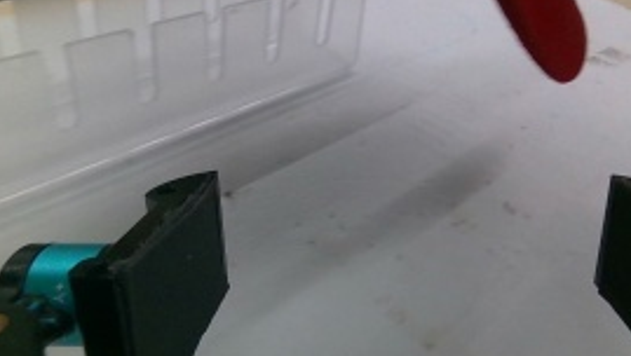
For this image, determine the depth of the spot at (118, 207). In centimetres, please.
24.8 cm
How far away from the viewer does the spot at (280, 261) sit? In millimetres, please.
230 mm
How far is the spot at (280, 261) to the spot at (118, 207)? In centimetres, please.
8.2 cm
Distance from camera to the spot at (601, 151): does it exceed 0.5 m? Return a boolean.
False
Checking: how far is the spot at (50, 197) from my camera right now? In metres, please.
0.250 m
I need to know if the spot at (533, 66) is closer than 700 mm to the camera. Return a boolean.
True
